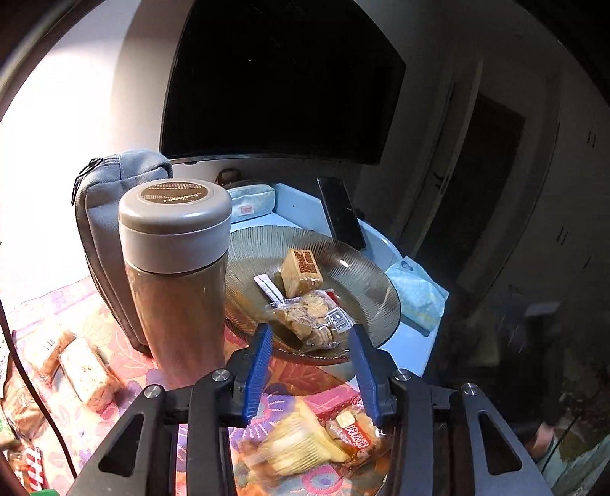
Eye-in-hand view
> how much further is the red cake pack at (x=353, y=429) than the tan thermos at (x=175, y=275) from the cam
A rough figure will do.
8 cm
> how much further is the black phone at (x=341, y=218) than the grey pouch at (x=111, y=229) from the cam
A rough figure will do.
32 cm
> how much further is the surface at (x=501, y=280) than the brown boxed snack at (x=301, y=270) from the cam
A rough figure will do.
115 cm
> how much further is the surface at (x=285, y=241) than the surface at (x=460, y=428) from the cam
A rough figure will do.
36 cm
